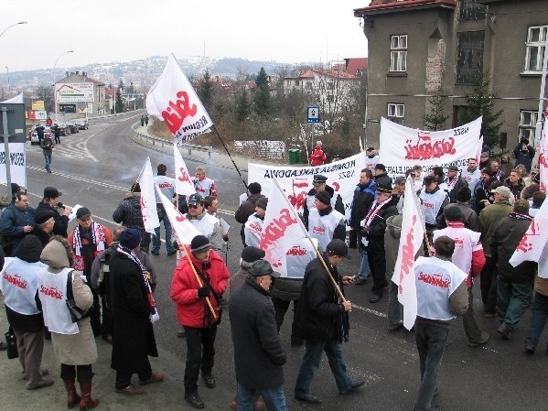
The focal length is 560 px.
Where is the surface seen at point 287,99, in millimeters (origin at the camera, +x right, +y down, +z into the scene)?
(1646, -12742, 67325)

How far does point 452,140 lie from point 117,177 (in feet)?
53.8

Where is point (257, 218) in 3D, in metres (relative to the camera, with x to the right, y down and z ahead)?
(-0.22, 0.17, 7.61)

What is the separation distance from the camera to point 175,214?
20.3 ft

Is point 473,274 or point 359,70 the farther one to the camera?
point 359,70

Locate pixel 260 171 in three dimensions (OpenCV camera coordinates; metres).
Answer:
(-0.24, -0.60, 9.89)

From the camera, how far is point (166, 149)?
37372 millimetres

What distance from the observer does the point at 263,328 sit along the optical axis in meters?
4.51

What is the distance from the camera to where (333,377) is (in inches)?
250

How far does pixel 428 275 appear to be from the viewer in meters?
5.41

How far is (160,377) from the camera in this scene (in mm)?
6290

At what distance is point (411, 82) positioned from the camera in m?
25.9

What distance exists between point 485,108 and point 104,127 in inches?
2368

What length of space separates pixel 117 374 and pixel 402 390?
10.1 feet

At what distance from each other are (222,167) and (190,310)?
73.1ft

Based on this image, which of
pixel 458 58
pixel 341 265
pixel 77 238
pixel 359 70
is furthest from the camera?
pixel 359 70

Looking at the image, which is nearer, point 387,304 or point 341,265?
point 387,304

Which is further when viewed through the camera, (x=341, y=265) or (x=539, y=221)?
(x=341, y=265)

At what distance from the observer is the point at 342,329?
5.57m

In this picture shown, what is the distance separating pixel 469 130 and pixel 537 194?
419 cm

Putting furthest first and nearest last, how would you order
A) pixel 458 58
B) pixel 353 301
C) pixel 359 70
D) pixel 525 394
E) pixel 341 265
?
1. pixel 359 70
2. pixel 458 58
3. pixel 341 265
4. pixel 353 301
5. pixel 525 394

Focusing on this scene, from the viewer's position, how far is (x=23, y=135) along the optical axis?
9.15 metres

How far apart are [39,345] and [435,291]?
421cm
